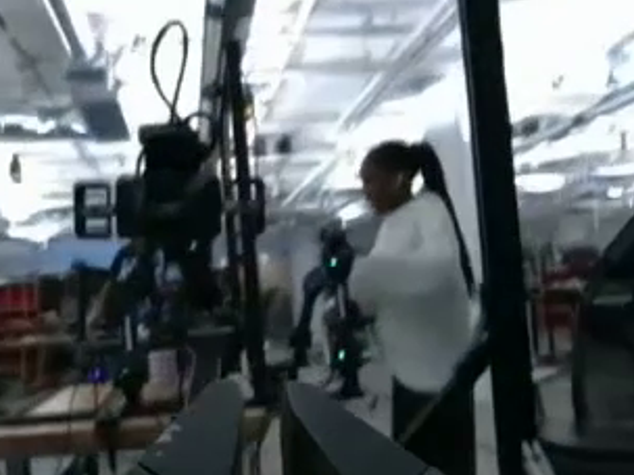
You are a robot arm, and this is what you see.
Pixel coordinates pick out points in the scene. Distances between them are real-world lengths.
Point (380, 190) and point (267, 86) sit about 2.85 metres from each other.
The vector from point (23, 46) to point (63, 48) has a length of 0.25 metres.
Looking through the camera, point (99, 113) is about 5.09 metres away.
Point (63, 48) is at a depth of 4.36 metres.
